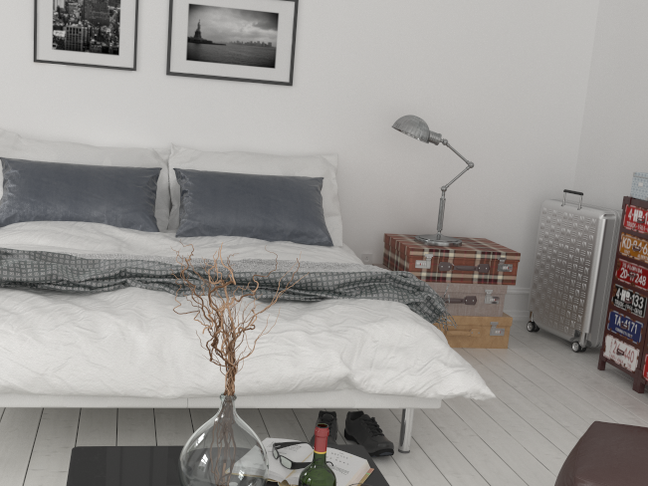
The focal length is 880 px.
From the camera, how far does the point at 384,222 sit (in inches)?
215

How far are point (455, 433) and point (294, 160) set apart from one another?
2.05 metres

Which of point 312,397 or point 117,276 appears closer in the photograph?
point 312,397

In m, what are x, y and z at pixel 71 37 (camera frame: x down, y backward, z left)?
(-1.12, -4.90, 1.38)

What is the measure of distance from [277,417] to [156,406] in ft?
2.35

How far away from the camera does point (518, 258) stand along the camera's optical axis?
193 inches

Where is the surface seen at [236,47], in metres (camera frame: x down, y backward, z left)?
(-1.11, -5.09, 0.50)

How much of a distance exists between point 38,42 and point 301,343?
8.98 feet

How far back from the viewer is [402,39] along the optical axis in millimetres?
5291

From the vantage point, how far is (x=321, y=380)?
3.00 meters

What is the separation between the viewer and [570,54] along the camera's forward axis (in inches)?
218

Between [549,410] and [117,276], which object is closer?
[117,276]

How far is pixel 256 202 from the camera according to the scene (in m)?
4.63

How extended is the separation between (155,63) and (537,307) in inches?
105

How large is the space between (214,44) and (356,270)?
1871 mm

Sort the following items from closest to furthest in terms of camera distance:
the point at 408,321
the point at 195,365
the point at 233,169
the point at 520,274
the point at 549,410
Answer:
the point at 195,365 < the point at 408,321 < the point at 549,410 < the point at 233,169 < the point at 520,274

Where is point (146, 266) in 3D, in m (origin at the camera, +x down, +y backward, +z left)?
(0.09, -3.45, 0.69)

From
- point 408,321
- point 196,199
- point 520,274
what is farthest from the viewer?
point 520,274

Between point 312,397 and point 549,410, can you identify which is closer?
point 312,397

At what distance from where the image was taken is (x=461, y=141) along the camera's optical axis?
547 cm

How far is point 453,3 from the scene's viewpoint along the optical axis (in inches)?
209

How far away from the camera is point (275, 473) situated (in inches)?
86.9

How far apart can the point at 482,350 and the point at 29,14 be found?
3.07 m
